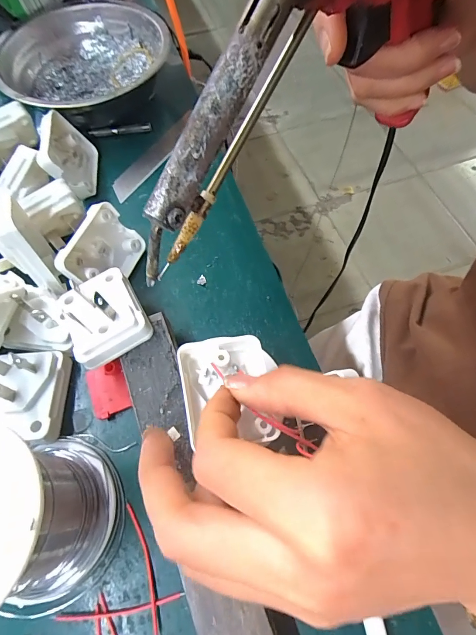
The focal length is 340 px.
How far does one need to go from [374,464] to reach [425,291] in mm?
319

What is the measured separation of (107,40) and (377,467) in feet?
1.265

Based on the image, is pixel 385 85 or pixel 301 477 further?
pixel 385 85

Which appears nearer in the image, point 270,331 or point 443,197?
point 270,331

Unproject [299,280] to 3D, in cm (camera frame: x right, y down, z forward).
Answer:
(19.4, -11.5, 107.6)

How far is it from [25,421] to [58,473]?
0.100 ft

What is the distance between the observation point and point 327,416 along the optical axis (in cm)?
11.5

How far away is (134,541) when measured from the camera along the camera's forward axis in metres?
0.158

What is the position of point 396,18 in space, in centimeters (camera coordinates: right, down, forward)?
(6.8, -12.8, 15.0)

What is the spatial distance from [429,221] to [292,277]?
538 millimetres

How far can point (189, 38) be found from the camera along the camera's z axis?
5.680 feet

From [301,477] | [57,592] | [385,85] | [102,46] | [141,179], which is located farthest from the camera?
[102,46]

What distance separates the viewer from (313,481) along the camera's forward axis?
89 mm

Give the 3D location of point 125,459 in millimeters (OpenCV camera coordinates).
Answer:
(-57, 72, 174)

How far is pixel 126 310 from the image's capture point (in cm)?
17.5

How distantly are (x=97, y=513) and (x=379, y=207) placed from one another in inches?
49.01

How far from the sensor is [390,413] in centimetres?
10.8

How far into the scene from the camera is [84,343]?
16.7 centimetres

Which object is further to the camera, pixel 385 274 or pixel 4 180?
pixel 385 274

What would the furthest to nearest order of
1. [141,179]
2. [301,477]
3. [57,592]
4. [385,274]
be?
1. [385,274]
2. [141,179]
3. [57,592]
4. [301,477]

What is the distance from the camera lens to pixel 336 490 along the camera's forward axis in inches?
3.37

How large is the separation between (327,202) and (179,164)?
1175 millimetres

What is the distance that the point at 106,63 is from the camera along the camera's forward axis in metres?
0.314
